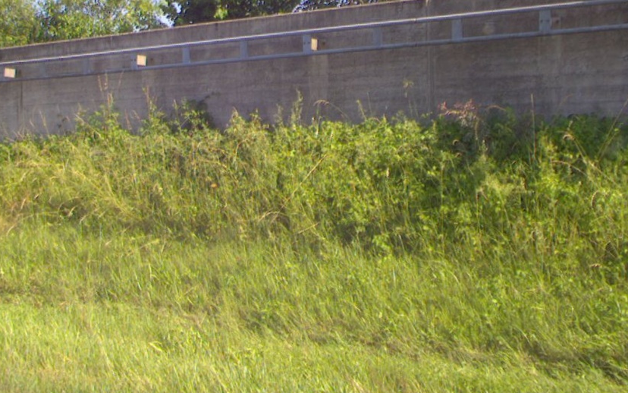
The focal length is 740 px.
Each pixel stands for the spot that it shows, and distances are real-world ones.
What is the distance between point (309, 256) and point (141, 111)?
3.93m

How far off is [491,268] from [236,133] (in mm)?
3172

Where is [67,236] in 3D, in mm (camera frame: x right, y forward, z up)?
(-2837, 8334, -455)

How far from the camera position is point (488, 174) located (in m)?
6.92

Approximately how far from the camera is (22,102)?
10.8m

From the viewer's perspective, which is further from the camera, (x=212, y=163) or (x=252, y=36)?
(x=252, y=36)

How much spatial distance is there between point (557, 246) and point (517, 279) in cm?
47

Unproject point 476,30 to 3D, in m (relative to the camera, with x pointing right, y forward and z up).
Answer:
(1.68, 8.00, 1.67)

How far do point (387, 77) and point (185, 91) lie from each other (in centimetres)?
272

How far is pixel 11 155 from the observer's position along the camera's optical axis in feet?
33.4

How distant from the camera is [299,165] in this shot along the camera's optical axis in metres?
7.90

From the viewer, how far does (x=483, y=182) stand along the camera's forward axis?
700 centimetres

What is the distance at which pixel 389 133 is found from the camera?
7668 millimetres

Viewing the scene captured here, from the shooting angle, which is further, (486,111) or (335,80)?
(335,80)

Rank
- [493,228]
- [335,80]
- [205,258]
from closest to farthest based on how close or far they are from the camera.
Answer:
1. [493,228]
2. [205,258]
3. [335,80]

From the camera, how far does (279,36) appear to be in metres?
8.54

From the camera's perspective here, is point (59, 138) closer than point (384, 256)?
No

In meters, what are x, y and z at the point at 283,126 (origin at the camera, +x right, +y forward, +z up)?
(-0.36, 8.44, 0.76)

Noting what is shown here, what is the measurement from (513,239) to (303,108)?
313 cm

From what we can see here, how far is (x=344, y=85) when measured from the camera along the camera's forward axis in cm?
861

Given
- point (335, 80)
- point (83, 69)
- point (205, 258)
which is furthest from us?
point (83, 69)

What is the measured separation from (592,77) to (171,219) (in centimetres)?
446

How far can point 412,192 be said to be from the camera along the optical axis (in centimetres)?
728
